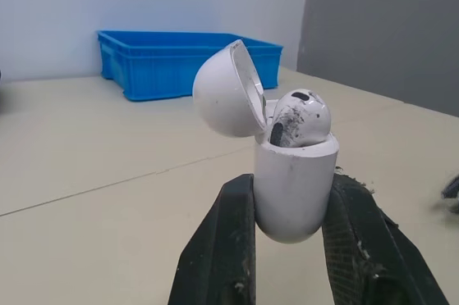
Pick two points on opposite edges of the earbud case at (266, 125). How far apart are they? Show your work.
Physical size ≈ 4.9 cm
Endpoints: (225, 47), (320, 225)
Size in pixels = √((320 - 225)² + (225 - 47)²) = 202 px
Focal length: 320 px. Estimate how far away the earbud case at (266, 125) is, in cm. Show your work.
Distance from the camera = focal length · physical size / size in pixels = 320 · 4.9 / 202 = 7.8 cm
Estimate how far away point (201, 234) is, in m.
0.068
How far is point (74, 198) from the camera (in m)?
0.257
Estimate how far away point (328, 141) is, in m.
0.076
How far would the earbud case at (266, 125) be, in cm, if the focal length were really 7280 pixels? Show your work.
Distance from the camera = focal length · physical size / size in pixels = 7280 · 4.9 / 202 = 176.6 cm
